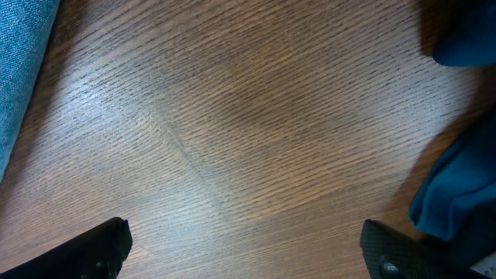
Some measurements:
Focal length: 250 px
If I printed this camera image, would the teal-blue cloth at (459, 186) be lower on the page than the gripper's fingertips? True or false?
False
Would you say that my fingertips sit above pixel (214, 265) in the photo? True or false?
True
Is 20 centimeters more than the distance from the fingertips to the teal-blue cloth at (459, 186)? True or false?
True
